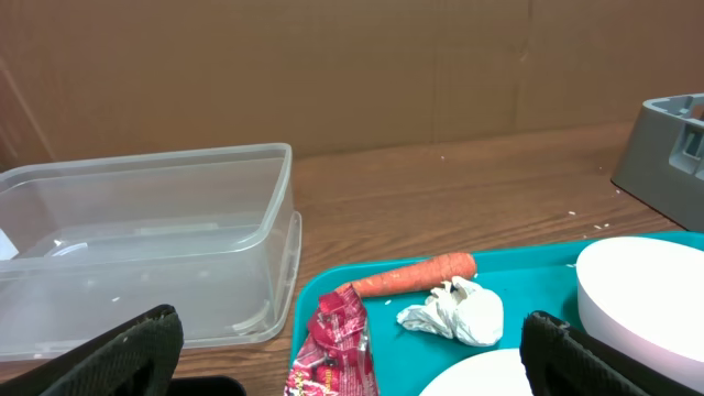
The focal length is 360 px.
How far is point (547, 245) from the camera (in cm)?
34.5
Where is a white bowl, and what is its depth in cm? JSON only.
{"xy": [639, 273], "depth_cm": 26.4}
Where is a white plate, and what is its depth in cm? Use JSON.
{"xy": [487, 374], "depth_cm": 23.8}
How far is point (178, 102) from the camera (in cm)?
56.2
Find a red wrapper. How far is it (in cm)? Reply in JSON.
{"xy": [333, 367], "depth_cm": 24.3}
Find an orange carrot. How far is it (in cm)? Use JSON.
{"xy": [419, 276], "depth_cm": 31.3}
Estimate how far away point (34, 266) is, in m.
0.242
